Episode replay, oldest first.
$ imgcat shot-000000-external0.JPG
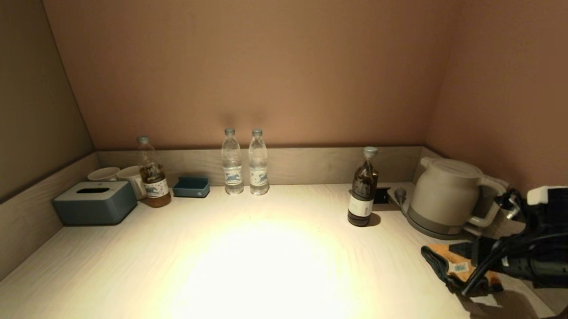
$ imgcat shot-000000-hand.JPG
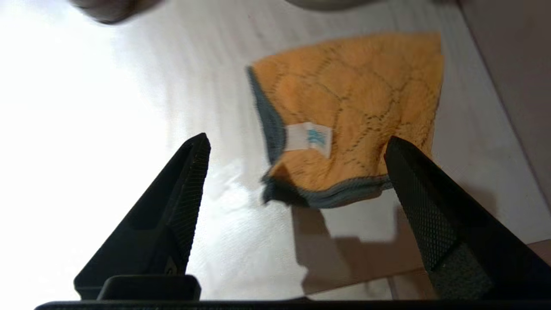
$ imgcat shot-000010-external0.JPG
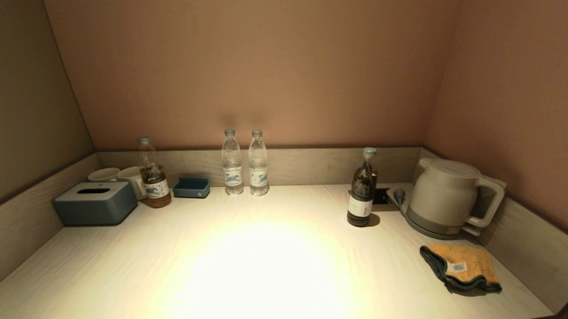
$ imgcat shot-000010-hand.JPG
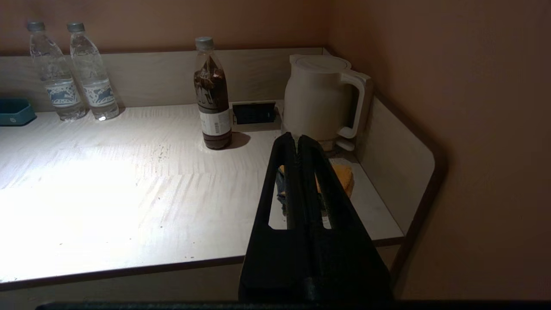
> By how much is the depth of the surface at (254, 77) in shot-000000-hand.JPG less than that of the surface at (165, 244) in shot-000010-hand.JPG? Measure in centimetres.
21.6cm.
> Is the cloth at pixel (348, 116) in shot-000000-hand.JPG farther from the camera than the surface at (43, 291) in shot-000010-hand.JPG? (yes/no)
No.
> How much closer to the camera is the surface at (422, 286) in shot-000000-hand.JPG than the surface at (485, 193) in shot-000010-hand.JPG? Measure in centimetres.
11.2cm.
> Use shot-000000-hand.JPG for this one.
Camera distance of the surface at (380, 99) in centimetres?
18.9cm.
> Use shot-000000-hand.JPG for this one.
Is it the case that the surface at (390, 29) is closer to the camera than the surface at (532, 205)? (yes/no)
No.
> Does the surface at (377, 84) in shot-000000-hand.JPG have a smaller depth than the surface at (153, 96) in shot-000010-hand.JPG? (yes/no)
Yes.
